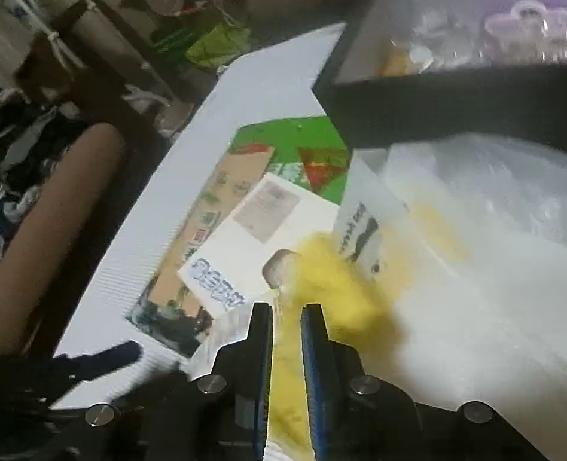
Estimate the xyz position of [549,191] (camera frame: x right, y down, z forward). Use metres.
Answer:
(0.142, -0.019, 0.159)

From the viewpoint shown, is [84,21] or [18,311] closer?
[18,311]

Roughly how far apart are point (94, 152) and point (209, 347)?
0.821 metres

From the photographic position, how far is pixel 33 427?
150mm

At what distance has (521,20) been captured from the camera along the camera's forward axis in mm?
287

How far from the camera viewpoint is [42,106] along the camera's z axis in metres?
0.951

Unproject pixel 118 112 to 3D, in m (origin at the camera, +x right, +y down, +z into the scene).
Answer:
(-0.487, -0.343, 0.964)

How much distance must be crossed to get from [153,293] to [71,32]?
4.285ft

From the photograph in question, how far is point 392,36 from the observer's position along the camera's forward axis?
31.7 centimetres

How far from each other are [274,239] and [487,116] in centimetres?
18.6

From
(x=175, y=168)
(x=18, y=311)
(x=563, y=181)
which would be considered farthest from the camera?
(x=18, y=311)

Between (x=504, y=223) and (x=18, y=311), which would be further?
(x=18, y=311)

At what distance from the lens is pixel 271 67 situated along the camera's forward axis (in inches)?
21.09

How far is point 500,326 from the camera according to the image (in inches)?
5.72

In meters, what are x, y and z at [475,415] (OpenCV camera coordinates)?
(0.043, 0.042, 0.067)

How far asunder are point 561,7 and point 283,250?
1.327 ft

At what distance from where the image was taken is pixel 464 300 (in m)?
0.159

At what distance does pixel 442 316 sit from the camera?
164 mm

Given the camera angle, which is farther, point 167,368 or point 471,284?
point 167,368

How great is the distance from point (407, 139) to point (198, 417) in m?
0.202

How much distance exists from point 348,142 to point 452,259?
11.7cm

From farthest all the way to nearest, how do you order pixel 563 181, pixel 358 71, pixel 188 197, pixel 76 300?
1. pixel 76 300
2. pixel 188 197
3. pixel 358 71
4. pixel 563 181

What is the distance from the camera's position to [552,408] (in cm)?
11.8
